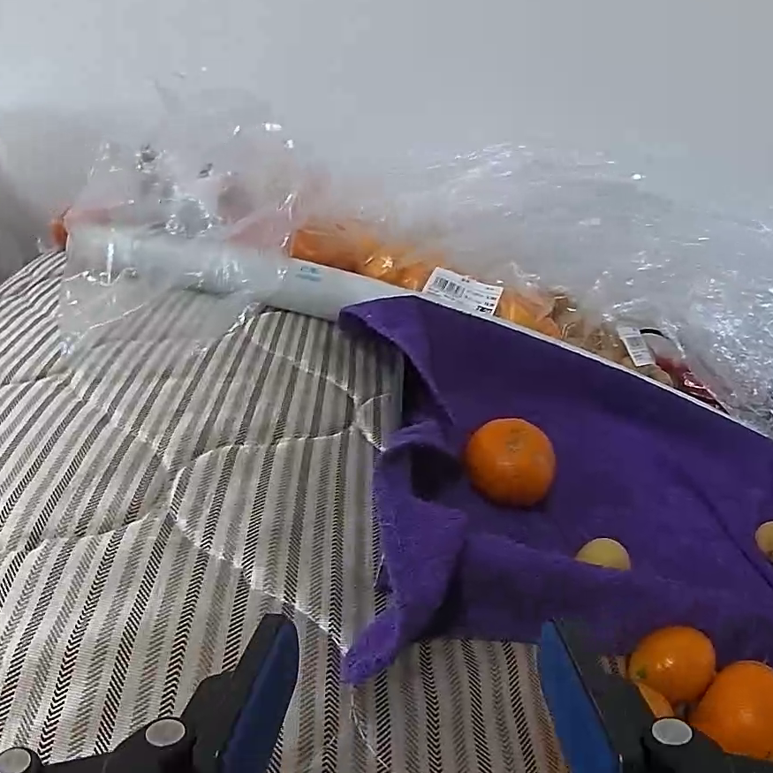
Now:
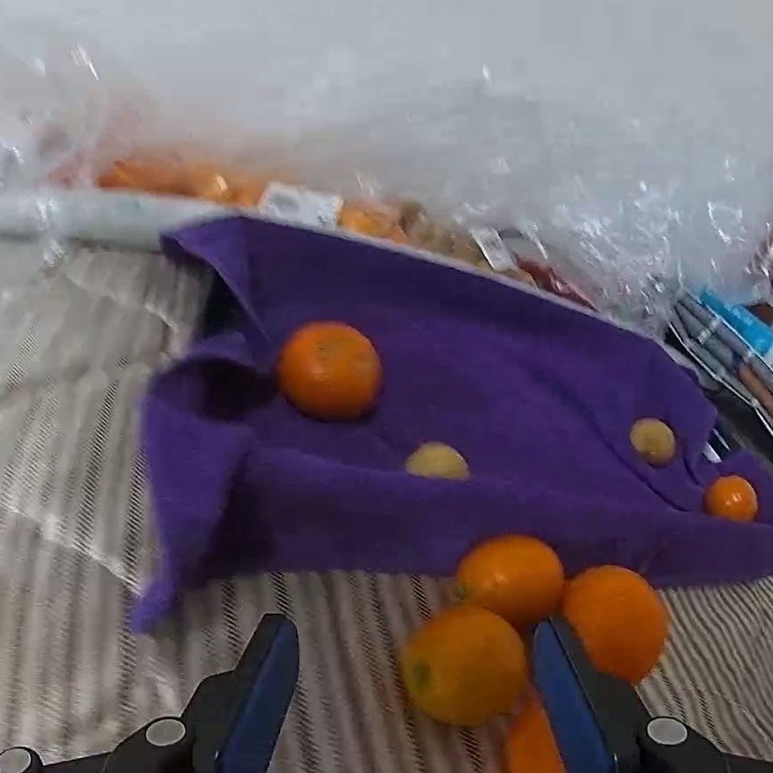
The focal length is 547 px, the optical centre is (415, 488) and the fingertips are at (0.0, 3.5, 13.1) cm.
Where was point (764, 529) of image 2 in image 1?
out of view
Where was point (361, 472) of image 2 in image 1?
[545, 558]
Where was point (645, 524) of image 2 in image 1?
[767, 619]
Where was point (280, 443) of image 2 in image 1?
[480, 528]
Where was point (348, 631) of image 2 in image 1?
[525, 699]
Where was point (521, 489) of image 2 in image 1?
[672, 582]
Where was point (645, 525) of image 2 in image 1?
[767, 620]
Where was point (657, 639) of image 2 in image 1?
out of view
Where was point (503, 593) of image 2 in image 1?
[668, 675]
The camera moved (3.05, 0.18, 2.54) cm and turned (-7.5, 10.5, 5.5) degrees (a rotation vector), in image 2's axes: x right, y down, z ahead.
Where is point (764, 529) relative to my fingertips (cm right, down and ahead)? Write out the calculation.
In image 1: out of view, so can't triangulate
Depth by eye ≈ 24.1 cm
Right of the camera ≈ 18.1 cm
Down from the camera ≈ 2.1 cm
From the fingertips = (right, down, depth) − fingertips = (18.1, 2.1, 24.1) − (0.0, 3.5, 13.1) = (18.1, -1.4, 11.0) cm
Between the fingers? no
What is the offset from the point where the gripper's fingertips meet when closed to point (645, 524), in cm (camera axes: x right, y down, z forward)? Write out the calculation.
In image 1: (767, 619)
Lens distortion: too large to triangulate
Depth by eye ≈ 20.1 cm
Right of the camera ≈ 9.0 cm
Down from the camera ≈ 1.4 cm
From the fingertips = (right, down, depth) − fingertips = (9.0, 1.4, 20.1) − (0.0, 3.5, 13.1) = (9.0, -2.1, 7.0) cm
Between the fingers? no
